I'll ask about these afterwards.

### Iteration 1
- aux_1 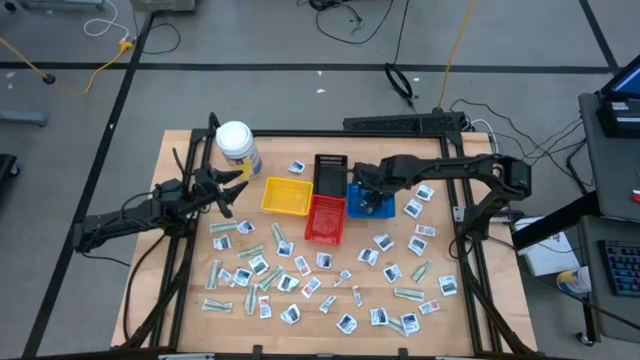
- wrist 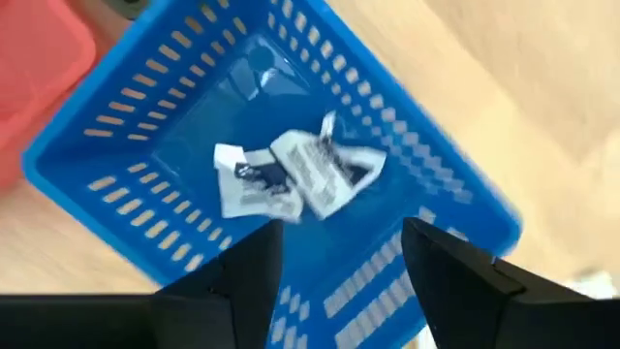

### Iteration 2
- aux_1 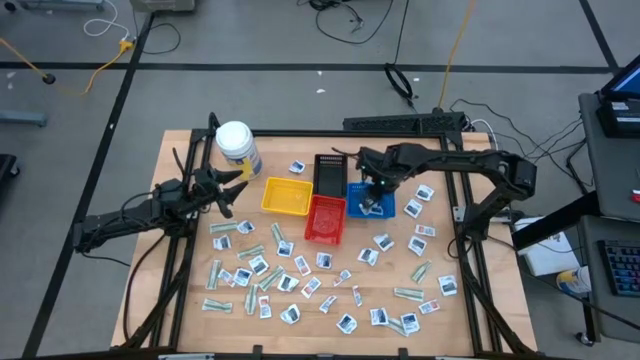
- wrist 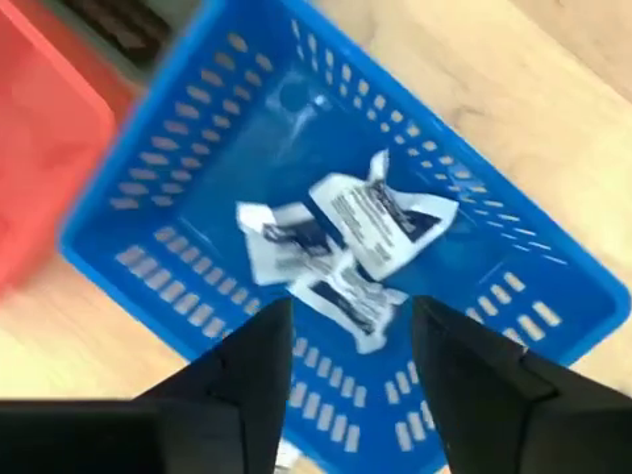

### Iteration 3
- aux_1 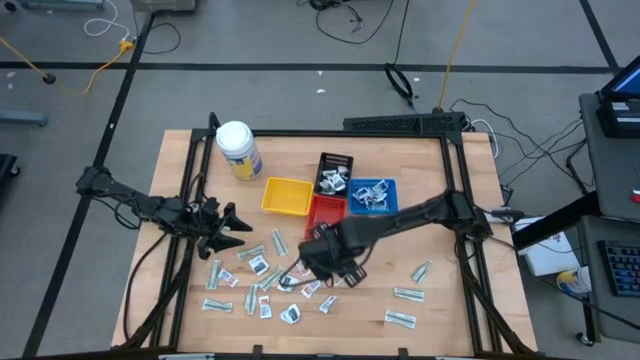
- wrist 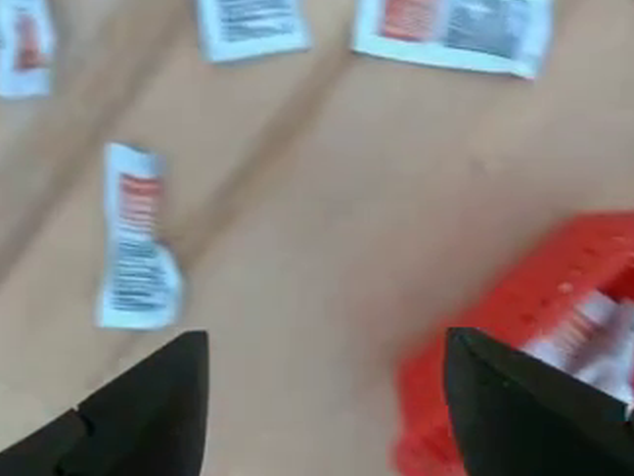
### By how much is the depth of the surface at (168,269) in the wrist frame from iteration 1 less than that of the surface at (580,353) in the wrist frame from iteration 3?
11.7 cm

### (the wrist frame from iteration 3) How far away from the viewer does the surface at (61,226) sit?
about 20.4 cm

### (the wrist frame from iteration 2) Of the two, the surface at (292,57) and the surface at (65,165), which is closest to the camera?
the surface at (292,57)

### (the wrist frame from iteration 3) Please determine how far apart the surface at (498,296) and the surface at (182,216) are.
about 11.1 cm

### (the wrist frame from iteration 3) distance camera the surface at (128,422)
about 6.9 cm

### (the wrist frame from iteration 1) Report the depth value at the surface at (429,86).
about 16.6 cm

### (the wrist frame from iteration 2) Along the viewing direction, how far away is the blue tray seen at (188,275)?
about 17.3 cm

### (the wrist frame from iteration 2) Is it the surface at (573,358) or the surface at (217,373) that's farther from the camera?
the surface at (573,358)

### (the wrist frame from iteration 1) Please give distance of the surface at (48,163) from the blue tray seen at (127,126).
about 3.2 cm

